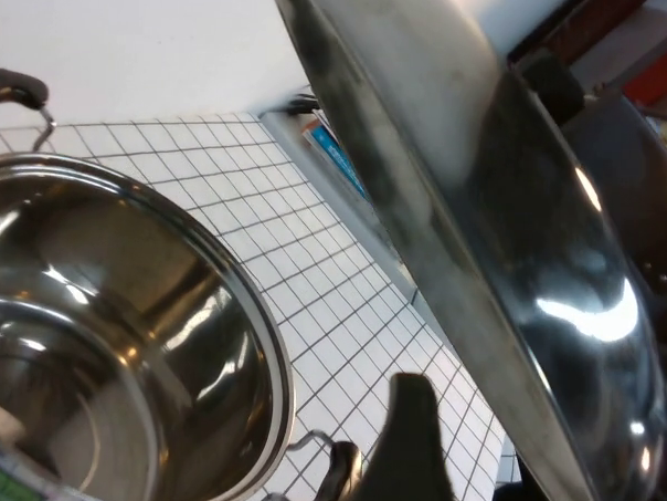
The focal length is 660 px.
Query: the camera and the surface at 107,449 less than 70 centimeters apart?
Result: yep
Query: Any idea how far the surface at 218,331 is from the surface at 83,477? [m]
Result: 0.125 meters
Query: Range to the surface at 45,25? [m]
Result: 0.503 meters
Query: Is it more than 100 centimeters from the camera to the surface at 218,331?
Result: nope
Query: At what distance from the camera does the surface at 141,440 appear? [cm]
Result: 46.1 centimeters
